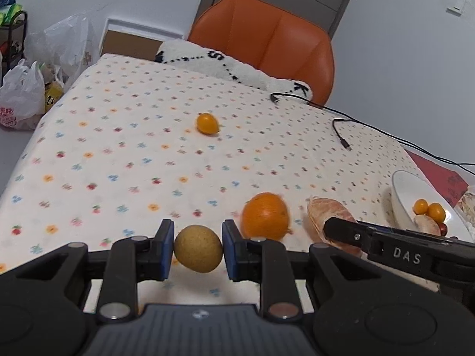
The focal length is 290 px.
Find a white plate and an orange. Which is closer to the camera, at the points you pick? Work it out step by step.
White plate: at (407, 187), depth ≈ 36.7 cm
Orange: at (265, 213), depth ≈ 21.2 cm
Depths: 21.2 < 36.7
Answer: orange
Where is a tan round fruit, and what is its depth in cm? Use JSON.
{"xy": [197, 242], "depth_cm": 13.4}
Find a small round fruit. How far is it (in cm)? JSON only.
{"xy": [420, 206], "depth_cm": 34.1}
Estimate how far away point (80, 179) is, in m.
0.221
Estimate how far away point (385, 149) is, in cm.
53.8
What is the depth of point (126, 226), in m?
0.201
